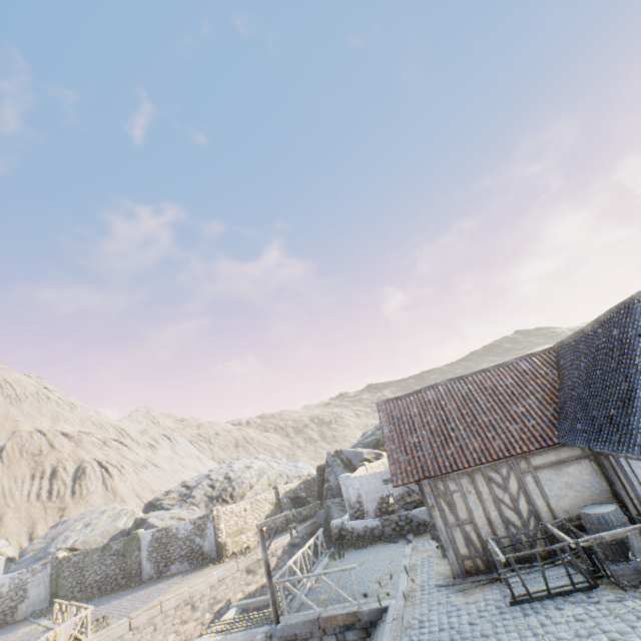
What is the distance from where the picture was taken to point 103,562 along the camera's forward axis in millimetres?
23047

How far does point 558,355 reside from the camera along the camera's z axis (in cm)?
1263

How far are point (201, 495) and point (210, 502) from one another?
174cm

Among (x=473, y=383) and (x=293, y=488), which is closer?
(x=473, y=383)

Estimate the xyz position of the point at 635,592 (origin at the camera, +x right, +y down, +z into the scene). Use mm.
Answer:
(7033, 6072, 7156)

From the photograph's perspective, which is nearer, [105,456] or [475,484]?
[475,484]

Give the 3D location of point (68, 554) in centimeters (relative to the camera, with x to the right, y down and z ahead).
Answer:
(-1857, 1724, 2362)

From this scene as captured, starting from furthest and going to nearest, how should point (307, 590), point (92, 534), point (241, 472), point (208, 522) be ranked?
point (241, 472), point (92, 534), point (208, 522), point (307, 590)

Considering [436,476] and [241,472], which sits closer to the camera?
[436,476]

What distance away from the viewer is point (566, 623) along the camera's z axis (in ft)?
22.5

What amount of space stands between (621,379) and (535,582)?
5.75 m

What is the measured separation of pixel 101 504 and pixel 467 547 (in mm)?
55371

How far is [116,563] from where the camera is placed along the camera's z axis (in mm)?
22906

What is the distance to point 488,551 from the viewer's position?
9.48 m

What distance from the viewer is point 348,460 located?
28062 mm

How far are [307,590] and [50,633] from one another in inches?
409

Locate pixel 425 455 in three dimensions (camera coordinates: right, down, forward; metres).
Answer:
(3.75, 4.82, 11.48)

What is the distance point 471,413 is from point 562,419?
286 centimetres

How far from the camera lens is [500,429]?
11.2 m

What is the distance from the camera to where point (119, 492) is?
164 ft

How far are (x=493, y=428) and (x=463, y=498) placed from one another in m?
2.63

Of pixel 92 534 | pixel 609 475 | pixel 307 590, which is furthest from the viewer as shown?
pixel 92 534

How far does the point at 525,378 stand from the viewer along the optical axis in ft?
41.4
